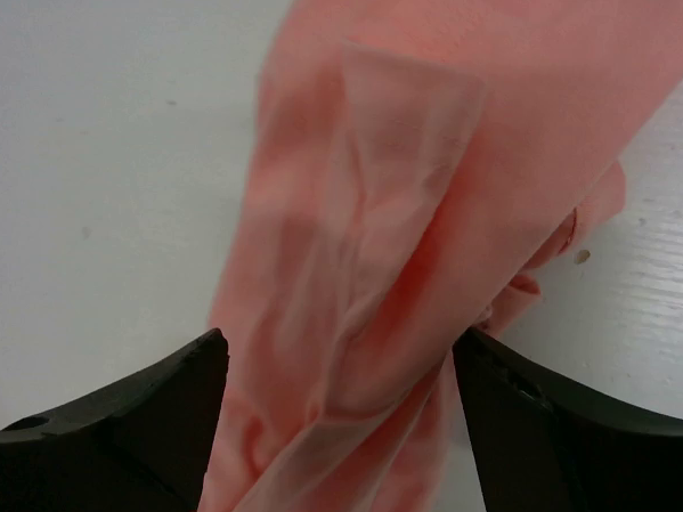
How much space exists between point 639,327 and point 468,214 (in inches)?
2.94

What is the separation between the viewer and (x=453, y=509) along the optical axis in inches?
7.30

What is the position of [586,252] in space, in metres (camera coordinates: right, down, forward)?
(0.088, -0.001, 0.159)

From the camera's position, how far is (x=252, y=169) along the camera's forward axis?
20.1cm

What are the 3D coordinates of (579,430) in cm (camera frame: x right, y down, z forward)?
(3.7, 2.7, 6.9)

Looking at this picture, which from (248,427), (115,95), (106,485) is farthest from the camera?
(115,95)

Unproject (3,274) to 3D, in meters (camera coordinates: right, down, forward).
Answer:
(-0.236, 0.013, 0.309)

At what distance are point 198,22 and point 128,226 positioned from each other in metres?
0.12

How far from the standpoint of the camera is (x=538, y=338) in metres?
0.17

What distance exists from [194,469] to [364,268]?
0.244ft

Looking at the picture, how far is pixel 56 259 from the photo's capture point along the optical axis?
0.931ft

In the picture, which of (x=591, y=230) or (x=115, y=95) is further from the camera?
(x=115, y=95)

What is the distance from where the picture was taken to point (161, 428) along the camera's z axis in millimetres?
92

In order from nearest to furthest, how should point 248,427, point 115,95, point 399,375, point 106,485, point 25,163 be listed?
1. point 106,485
2. point 399,375
3. point 248,427
4. point 115,95
5. point 25,163

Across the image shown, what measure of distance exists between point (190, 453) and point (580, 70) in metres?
0.16

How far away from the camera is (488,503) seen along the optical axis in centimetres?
11.4

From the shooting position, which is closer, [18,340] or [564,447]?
[564,447]

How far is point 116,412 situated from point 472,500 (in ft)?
0.52

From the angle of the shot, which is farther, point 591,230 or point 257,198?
point 257,198

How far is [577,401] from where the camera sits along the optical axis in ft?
0.27

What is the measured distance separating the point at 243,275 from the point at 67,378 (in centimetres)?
17.7

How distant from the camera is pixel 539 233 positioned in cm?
13.7

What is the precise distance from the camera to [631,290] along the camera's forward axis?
152 mm
